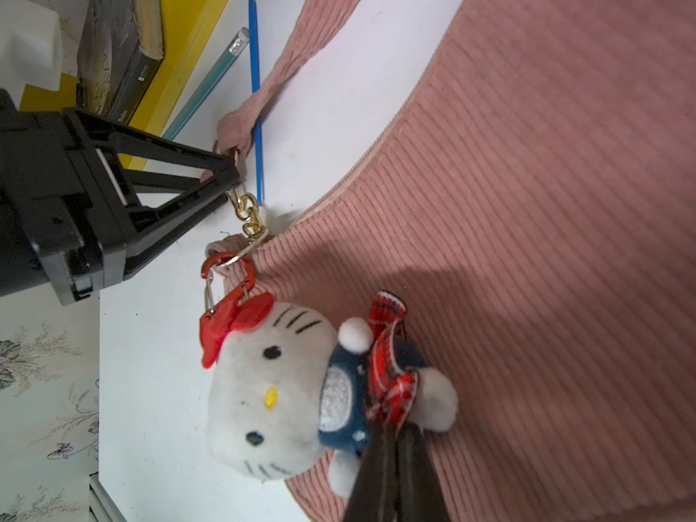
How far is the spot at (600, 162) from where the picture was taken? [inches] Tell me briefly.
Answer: Depth: 2.9 inches.
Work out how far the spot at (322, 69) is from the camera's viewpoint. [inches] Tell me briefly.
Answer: 6.6 inches from the camera.
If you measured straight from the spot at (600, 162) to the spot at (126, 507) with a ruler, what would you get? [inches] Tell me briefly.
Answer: I'd say 21.8 inches.
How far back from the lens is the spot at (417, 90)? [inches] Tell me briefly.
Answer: Around 4.7 inches.
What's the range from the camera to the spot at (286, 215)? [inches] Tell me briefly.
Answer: Somewhere near 7.5 inches.
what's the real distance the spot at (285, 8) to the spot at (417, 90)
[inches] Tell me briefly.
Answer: Roughly 4.8 inches.
